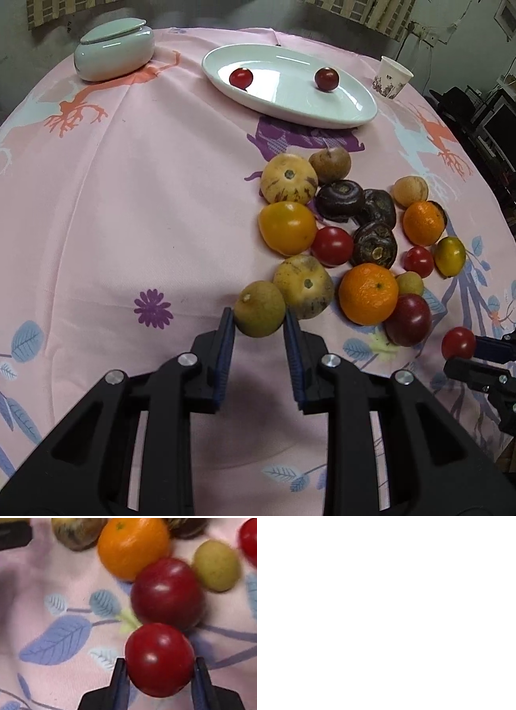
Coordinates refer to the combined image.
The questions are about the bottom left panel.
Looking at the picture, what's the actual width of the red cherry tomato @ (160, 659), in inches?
That'd be about 1.1 in.
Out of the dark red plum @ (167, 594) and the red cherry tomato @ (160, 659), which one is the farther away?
The dark red plum lies farther out.
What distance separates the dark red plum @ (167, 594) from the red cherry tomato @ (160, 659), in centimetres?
That's roughly 4.2 cm.
